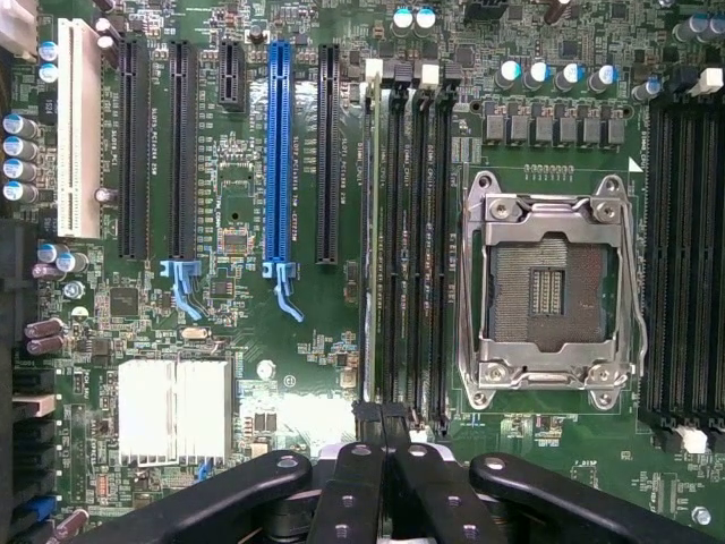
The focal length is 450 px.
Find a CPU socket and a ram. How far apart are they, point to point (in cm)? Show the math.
CPU socket: at (552, 289), depth ≈ 19.0 cm
Ram: at (370, 228), depth ≈ 18.8 cm
Offset in the image plane ≈ 8.2 cm
Depth offset = 19.0 − 18.8 = 0.2 cm
Distance = √(offset in the image plane² + depth offset²) = √(8.2² + 0.2²) = 8.2 cm
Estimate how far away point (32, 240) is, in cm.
18.2
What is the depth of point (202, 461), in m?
0.19
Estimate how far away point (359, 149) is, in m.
0.19
